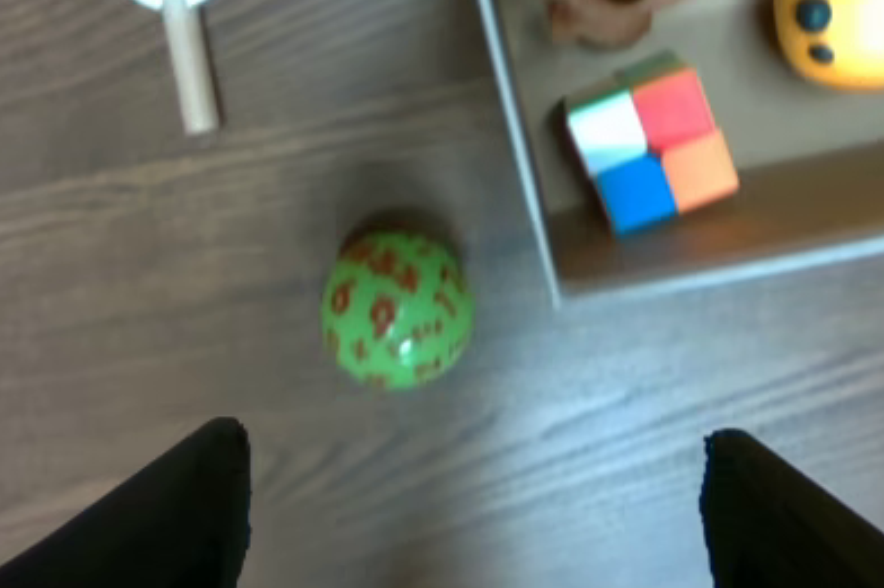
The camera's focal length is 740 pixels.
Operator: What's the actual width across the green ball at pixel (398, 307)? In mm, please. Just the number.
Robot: 60
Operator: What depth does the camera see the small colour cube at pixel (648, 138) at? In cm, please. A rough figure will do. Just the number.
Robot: 27
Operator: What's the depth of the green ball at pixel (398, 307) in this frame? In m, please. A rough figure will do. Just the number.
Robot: 0.28
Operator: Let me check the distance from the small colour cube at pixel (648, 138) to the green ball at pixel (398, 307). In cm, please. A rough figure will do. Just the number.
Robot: 11
